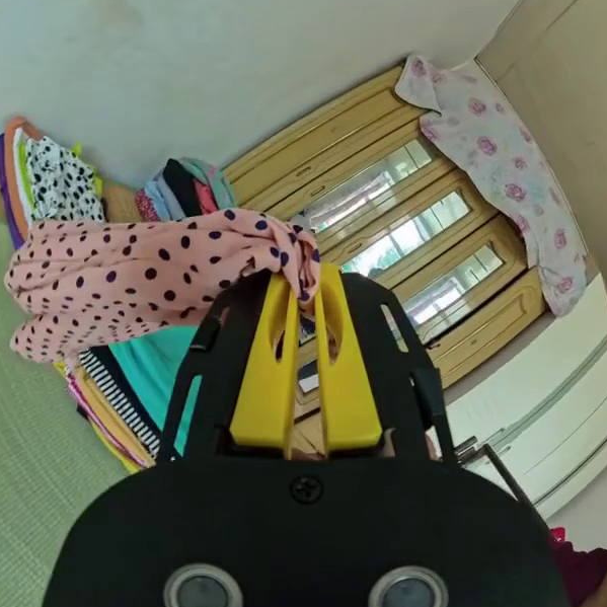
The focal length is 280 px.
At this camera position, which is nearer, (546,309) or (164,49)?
(164,49)

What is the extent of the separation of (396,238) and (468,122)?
109.2cm

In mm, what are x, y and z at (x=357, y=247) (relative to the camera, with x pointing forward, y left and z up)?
(1950, -377, 387)

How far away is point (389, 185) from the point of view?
1.855 m

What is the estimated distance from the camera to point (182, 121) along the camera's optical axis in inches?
47.26

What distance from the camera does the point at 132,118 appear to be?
96.7cm

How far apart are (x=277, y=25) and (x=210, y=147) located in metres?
0.872

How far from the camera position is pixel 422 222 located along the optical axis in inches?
73.61

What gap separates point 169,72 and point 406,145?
163.6 centimetres

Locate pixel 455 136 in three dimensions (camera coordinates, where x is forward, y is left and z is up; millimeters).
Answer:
(1661, -1110, 1184)

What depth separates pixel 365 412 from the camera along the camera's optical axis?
6.9 cm

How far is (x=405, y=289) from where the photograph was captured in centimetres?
195.3

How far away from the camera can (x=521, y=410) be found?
1.817m

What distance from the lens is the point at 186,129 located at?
4.180 feet

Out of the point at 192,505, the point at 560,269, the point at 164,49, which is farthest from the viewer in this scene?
the point at 560,269

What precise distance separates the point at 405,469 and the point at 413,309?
2038 mm

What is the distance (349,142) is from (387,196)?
1.564 ft

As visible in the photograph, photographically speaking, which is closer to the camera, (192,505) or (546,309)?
(192,505)

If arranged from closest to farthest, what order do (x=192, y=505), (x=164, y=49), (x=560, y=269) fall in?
(x=192, y=505)
(x=164, y=49)
(x=560, y=269)

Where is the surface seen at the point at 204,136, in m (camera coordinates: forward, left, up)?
(1.427, 0.588, 0.963)

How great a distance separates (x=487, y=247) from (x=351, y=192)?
1101 millimetres

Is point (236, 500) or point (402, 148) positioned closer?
point (236, 500)

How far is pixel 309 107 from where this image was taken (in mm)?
1737
